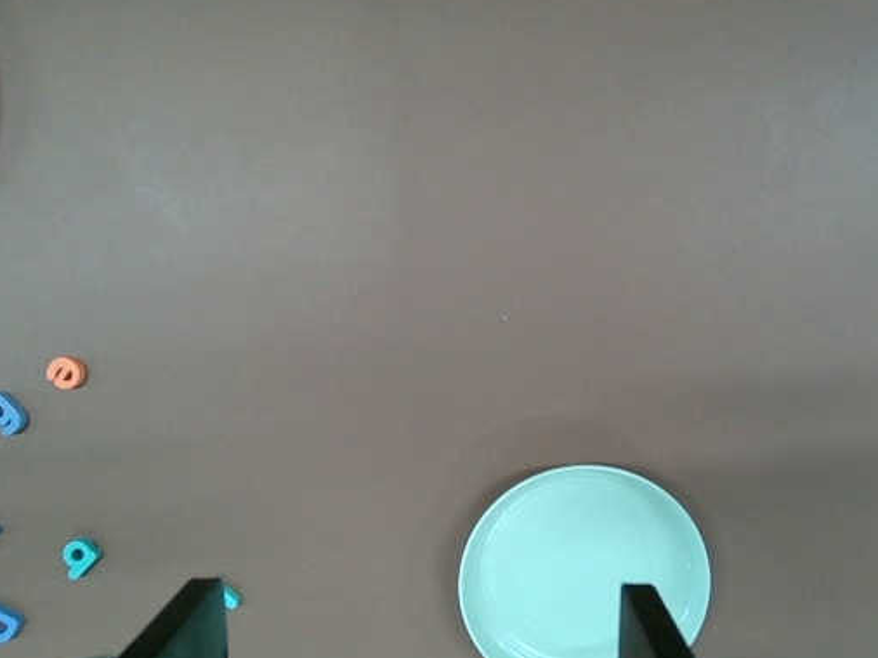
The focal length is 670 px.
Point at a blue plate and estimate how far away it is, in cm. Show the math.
Pixel: (578, 532)
Edges: (482, 654), (680, 505)
Apparent size = √((680 - 482)² + (654 - 505)²) = 248 px
Real size ≈ 19.9 cm
Depth = focal length · real size / apparent size = 670 · 19.9 / 248 = 53.8 cm
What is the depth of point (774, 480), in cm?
53.8
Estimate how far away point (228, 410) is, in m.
0.540
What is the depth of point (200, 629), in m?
0.134
